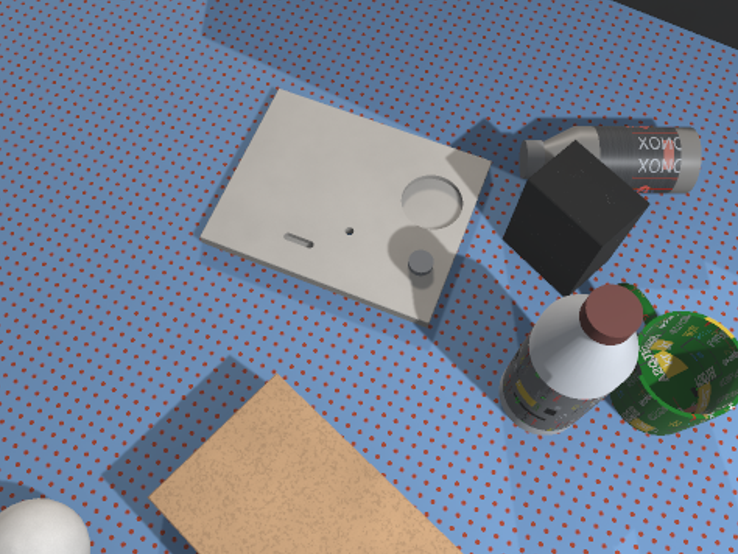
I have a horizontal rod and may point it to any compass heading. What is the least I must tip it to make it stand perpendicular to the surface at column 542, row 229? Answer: 0 deg
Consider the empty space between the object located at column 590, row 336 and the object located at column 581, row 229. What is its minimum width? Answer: 4.7 cm
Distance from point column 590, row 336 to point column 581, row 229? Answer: 11.9 cm
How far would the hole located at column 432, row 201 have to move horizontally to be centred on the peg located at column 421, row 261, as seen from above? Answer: 5.5 cm
